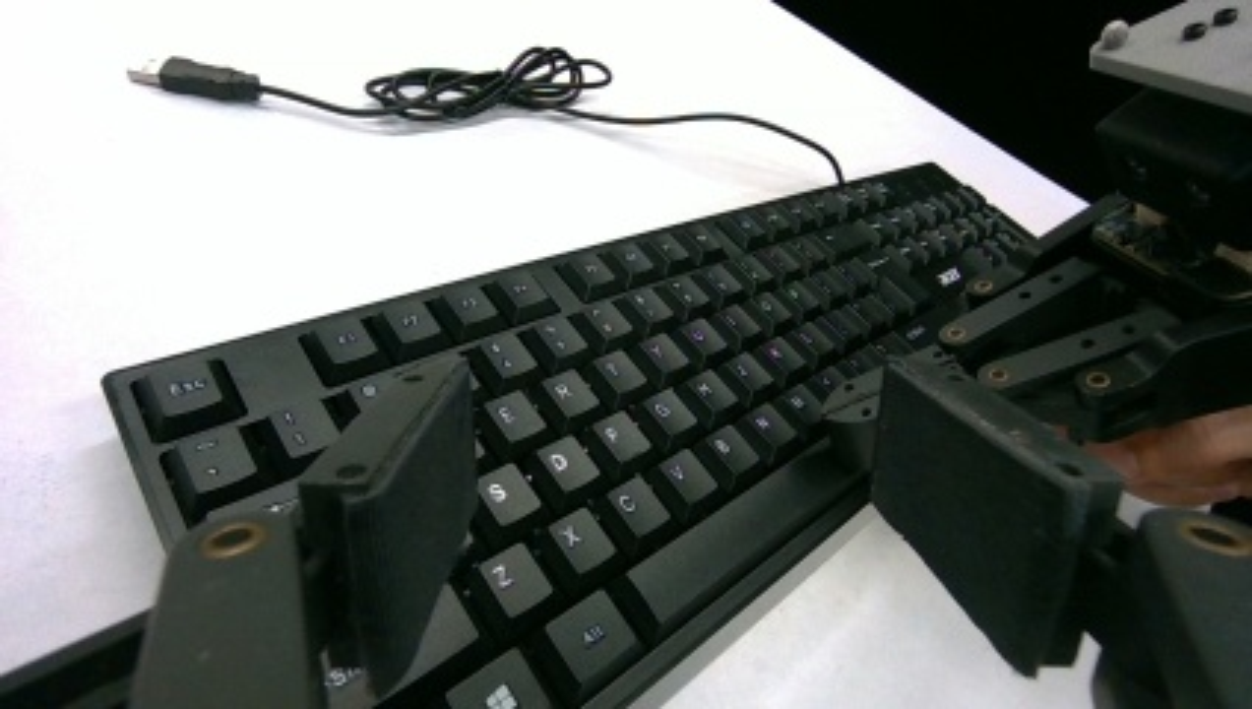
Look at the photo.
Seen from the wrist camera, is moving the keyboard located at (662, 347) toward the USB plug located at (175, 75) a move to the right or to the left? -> left
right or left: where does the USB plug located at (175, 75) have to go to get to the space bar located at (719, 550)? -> right
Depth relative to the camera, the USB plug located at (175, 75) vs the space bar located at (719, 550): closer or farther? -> farther
